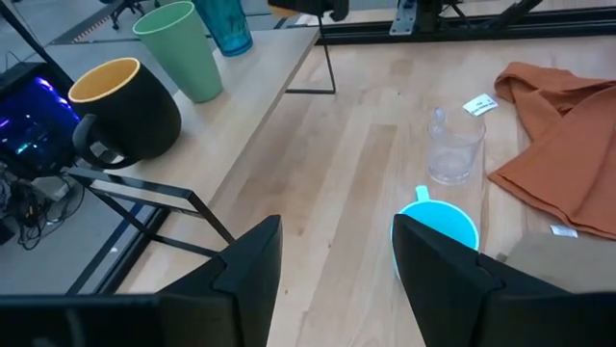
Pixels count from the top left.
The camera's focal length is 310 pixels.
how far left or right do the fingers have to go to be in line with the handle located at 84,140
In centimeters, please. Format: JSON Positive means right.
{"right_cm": -25.7}
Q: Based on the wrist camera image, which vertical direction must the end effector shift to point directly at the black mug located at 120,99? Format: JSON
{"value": "up"}
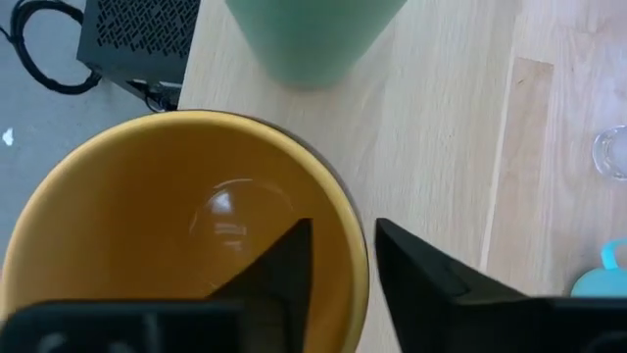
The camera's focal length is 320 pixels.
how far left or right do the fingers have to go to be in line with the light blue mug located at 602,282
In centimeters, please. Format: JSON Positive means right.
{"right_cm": 27.8}
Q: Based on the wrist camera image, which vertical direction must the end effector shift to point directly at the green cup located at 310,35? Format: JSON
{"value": "up"}
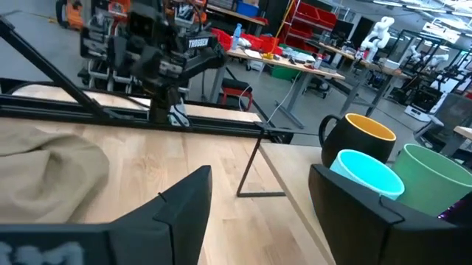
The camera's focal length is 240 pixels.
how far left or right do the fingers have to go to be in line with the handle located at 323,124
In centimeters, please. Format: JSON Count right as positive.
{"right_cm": 16.3}
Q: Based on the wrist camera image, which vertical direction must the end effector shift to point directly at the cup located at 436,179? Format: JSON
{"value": "down"}
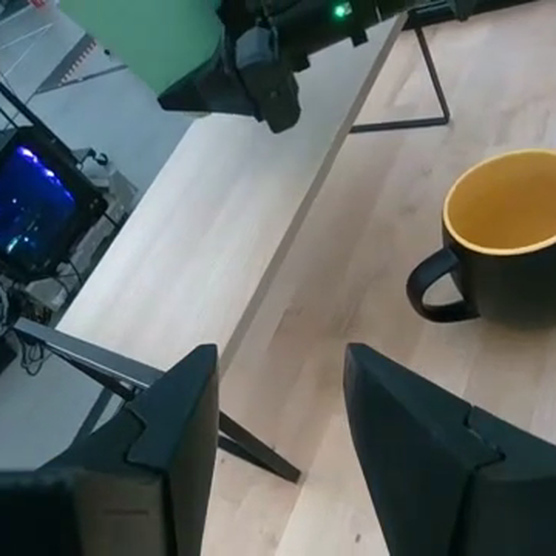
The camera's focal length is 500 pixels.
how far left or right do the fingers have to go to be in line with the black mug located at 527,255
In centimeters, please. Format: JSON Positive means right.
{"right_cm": 16.1}
